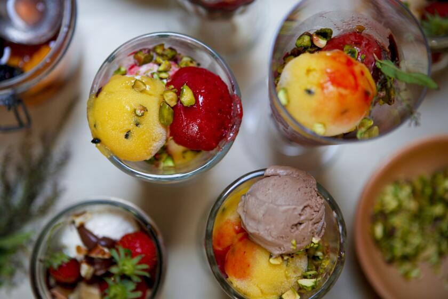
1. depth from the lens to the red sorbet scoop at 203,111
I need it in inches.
16.2 in.
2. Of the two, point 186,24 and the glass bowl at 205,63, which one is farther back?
Point 186,24.
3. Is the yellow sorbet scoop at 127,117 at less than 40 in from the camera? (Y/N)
Y.
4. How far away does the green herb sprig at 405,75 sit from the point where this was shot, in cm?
41.6 cm.
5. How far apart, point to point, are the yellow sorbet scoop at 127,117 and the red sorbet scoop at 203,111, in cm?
4.4 cm.
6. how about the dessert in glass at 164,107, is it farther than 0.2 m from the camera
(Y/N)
Y.
